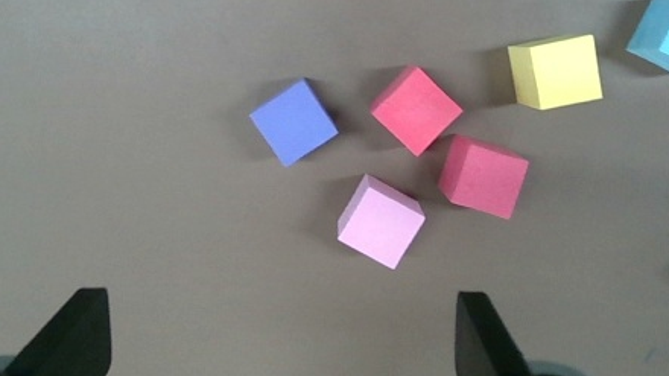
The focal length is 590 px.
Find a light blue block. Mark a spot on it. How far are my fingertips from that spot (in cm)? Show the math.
Where the fingertips would meet: pixel (282, 325), depth ~ 16.4 cm
Light blue block: pixel (292, 122), depth ~ 55.0 cm
Forward = object depth - fingertip depth = 55.0 - 16.4 = 38.6 cm
Right of the fingertips ~ -1.5 cm
Down from the fingertips ~ -4.4 cm
Distance = sqrt(forward**2 + right**2 + down**2) = sqrt(38.6**2 + (-1.5)**2 + (-4.4)**2) = 38.9 cm
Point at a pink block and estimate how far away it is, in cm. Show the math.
Pixel: (380, 221)
Edges: (349, 204), (411, 239)
Span in pixels = sqrt((411 - 349)**2 + (239 - 204)**2) = 71 px
Real span ~ 6.8 cm
Depth = focal length * real span / span in pixels = 590 * 6.8 / 71 = 56.5 cm
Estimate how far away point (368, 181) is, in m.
0.589
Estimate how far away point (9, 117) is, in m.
0.609
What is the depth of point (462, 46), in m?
0.609
